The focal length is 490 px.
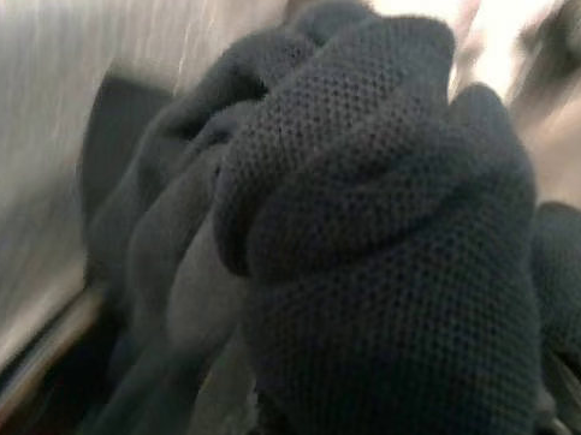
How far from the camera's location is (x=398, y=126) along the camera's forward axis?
5.6cm

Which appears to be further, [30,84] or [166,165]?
[30,84]

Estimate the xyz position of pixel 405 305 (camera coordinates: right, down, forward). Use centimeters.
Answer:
(1.2, 1.0, 5.2)

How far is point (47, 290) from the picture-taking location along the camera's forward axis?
0.233 metres

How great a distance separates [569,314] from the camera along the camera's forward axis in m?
0.078

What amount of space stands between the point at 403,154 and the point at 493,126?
0.014 m

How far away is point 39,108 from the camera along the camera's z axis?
181 millimetres

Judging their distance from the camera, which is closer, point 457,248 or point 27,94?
point 457,248

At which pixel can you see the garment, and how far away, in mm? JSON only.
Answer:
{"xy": [387, 279], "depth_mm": 52}

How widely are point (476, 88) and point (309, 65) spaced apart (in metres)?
0.024

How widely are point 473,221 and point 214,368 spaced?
46 mm

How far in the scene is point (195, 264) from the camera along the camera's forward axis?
9.3 centimetres

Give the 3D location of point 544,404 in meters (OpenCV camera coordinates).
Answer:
(0.032, 0.024, 0.059)

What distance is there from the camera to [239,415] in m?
0.060

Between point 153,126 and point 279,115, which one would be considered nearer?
point 279,115

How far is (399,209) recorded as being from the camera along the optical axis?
0.173 feet

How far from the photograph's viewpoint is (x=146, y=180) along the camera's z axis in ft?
0.379

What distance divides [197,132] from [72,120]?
112 millimetres
